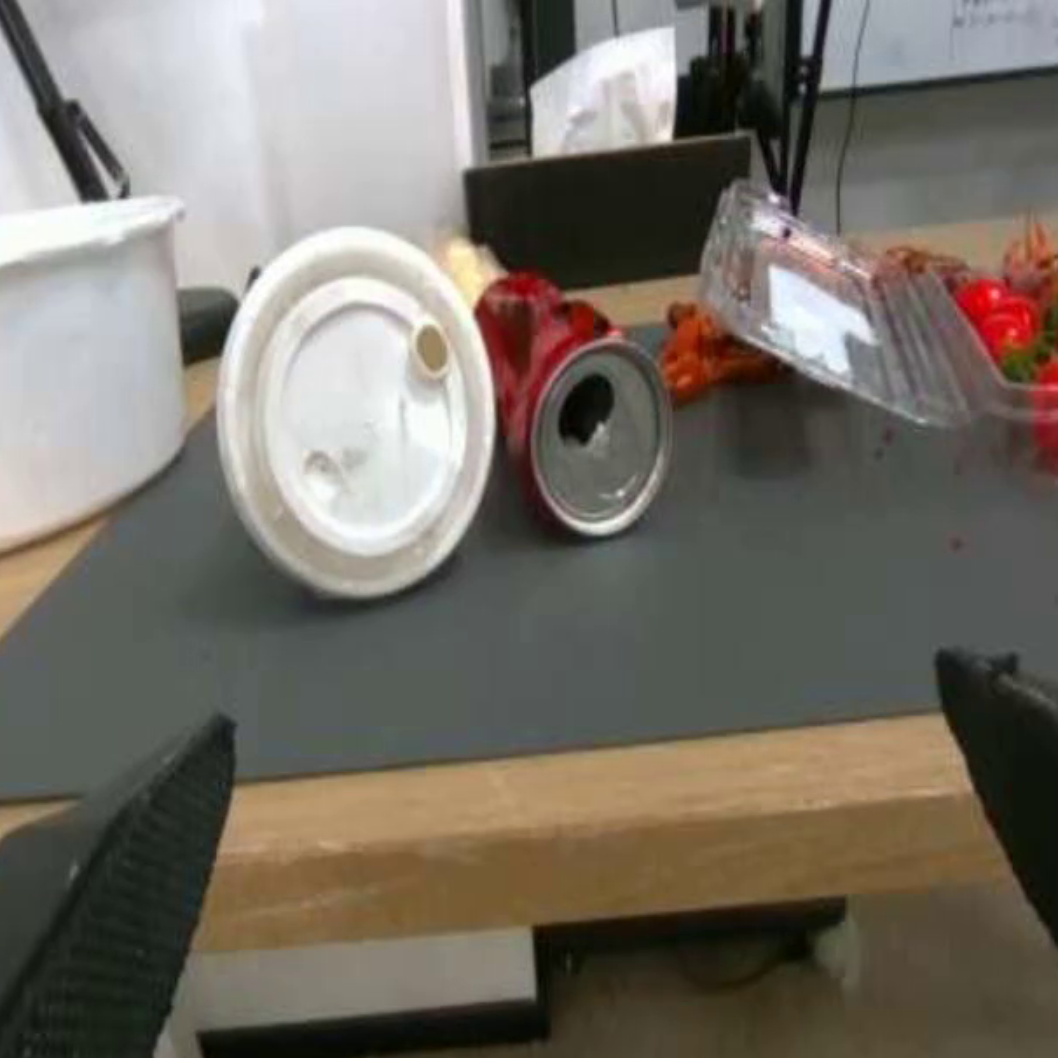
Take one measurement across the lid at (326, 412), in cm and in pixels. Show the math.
Actual span ~ 8.6 cm
Opposite edges: (219, 412), (493, 412)
Span in the image = 493 - 219 = 274 px
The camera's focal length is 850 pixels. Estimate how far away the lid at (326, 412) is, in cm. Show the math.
Distance from the camera = focal length * actual span / span in the image = 850 * 8.6 / 274 = 26.7 cm
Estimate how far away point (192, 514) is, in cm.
37.3
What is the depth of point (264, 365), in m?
0.258
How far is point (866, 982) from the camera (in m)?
1.162
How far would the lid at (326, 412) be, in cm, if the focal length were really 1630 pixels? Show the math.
Distance from the camera = focal length * actual span / span in the image = 1630 * 8.6 / 274 = 51.2 cm
